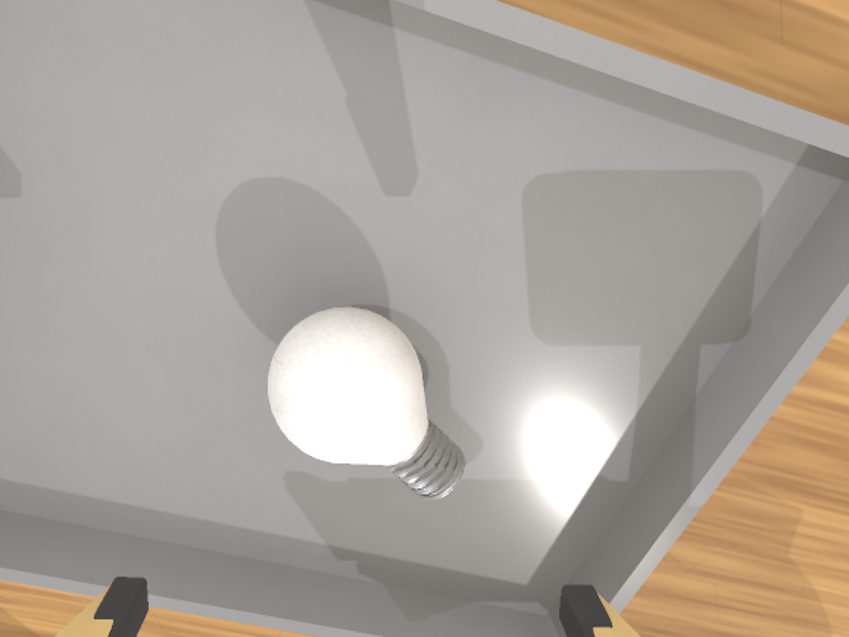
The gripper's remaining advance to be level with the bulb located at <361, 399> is 0.019 m.
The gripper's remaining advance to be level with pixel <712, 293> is 0.053 m.
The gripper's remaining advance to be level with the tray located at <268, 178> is 0.043 m.
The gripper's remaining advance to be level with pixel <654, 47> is 0.040 m.
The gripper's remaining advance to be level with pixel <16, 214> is 0.045 m.
